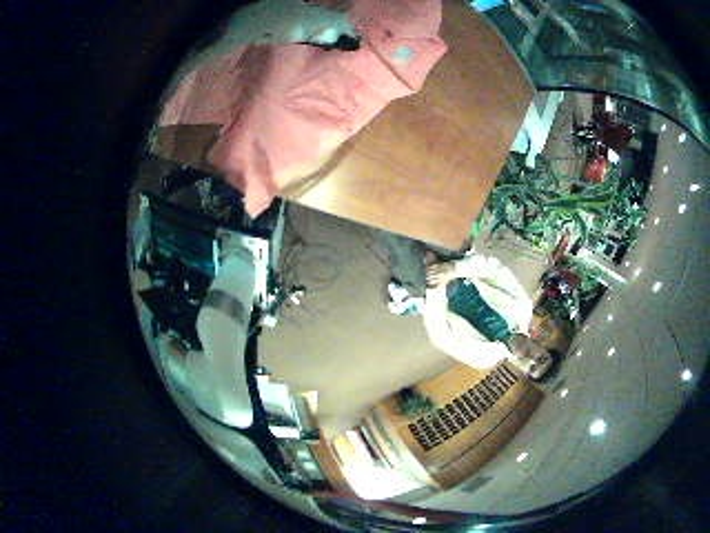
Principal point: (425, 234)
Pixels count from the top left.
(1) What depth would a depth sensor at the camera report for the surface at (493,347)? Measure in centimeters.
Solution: 66.8
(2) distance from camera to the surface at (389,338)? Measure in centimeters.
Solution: 179.4
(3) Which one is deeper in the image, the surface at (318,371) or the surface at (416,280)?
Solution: surface at (318,371)
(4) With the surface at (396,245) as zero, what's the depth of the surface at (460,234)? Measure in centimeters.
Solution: -21.5
